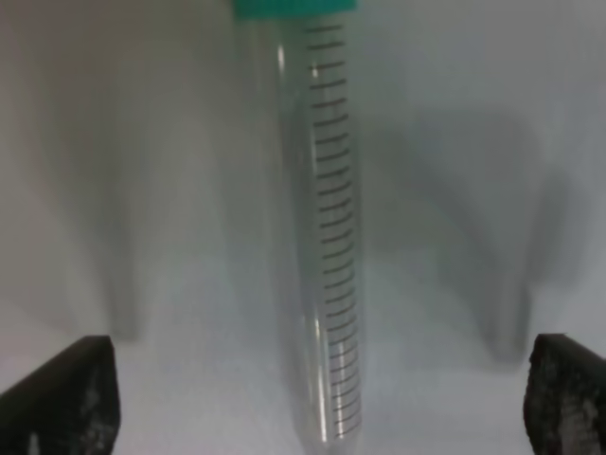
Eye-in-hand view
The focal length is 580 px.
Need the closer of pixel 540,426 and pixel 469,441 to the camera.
pixel 540,426

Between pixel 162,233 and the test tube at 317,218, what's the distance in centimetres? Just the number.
3

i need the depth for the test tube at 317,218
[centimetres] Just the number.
13

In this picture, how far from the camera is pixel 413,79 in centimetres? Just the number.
12

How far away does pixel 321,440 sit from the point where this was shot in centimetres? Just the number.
15

